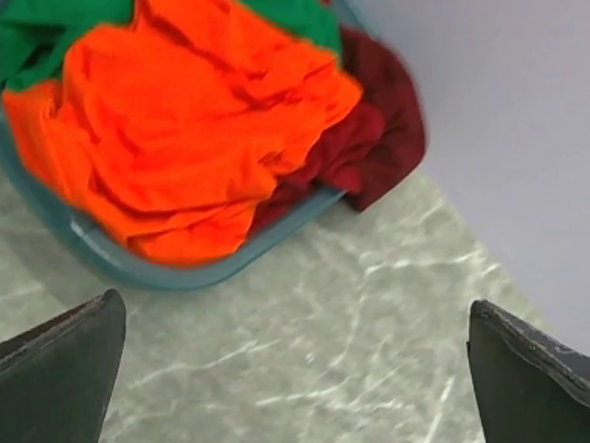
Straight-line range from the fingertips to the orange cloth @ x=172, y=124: 29.4cm.
